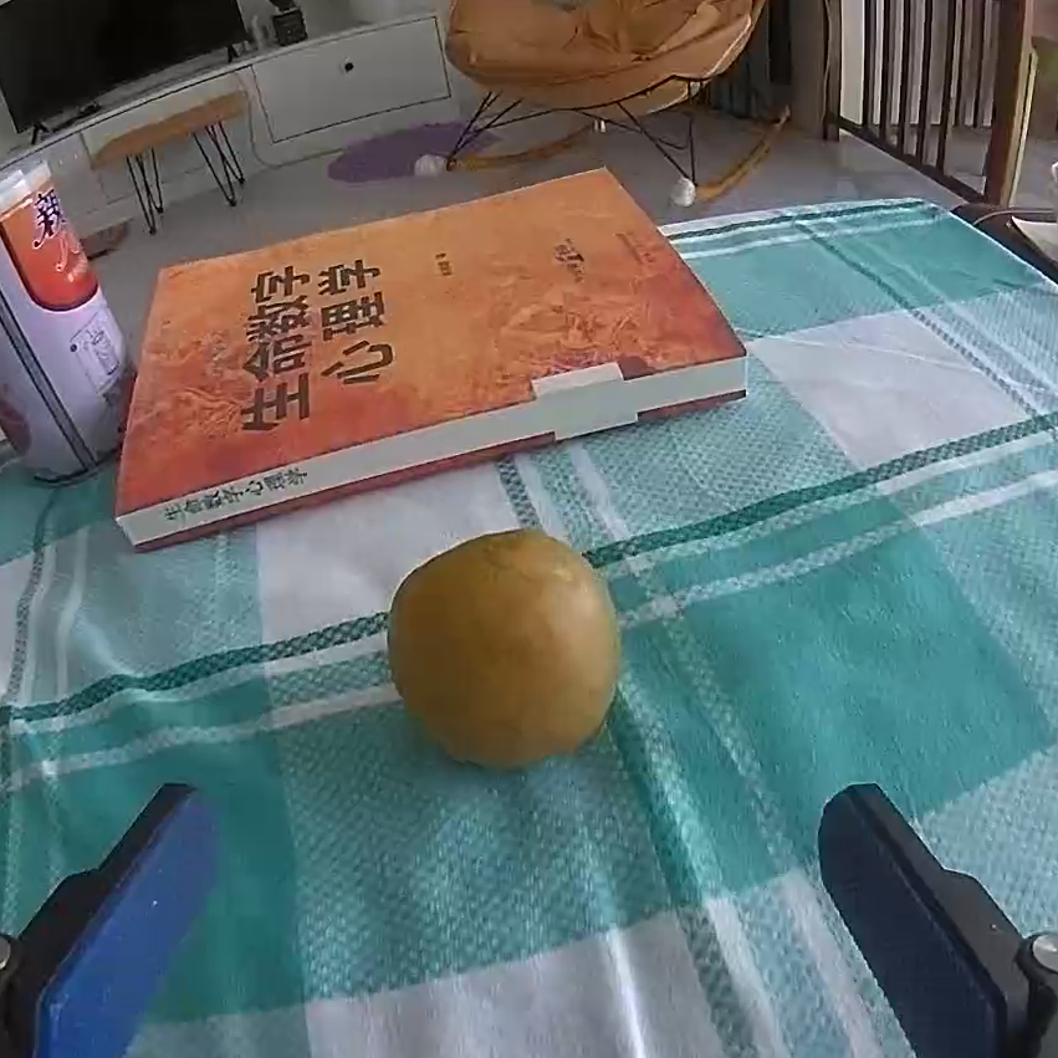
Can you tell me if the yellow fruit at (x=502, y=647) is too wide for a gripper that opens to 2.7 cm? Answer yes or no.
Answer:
Yes.
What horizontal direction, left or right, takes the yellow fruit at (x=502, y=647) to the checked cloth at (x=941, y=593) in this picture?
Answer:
right
